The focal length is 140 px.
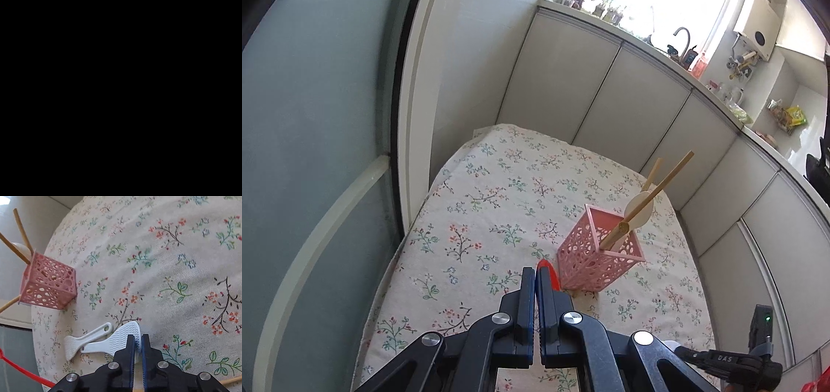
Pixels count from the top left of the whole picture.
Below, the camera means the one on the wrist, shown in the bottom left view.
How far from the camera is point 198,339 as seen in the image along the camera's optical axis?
107mm

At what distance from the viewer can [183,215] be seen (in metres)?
0.147

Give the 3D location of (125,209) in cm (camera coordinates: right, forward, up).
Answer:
(0.3, 23.7, 17.2)

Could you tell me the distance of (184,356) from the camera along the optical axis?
0.365ft

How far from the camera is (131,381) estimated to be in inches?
2.69

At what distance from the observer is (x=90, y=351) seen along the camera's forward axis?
0.602 ft

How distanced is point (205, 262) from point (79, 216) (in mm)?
422

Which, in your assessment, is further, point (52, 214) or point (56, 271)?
point (52, 214)

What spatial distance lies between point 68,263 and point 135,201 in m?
0.215

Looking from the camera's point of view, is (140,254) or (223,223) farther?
(140,254)

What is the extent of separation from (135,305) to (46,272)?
0.167m

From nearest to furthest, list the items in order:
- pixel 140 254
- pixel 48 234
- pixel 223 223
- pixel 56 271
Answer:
pixel 223 223, pixel 140 254, pixel 56 271, pixel 48 234

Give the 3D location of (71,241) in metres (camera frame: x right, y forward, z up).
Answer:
(-0.150, 0.361, 0.156)

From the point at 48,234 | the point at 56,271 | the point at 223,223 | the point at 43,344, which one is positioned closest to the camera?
the point at 223,223

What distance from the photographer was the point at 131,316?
6.38 inches

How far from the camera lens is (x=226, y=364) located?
0.082 metres

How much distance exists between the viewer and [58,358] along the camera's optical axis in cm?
25.6

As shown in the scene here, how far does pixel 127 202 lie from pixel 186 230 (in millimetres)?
169

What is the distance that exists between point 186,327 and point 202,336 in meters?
0.018

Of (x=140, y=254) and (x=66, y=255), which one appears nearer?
(x=140, y=254)

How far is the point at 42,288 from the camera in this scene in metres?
0.201

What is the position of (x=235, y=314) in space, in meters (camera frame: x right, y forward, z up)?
(0.103, 0.090, -0.017)

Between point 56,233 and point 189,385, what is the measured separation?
0.647 metres
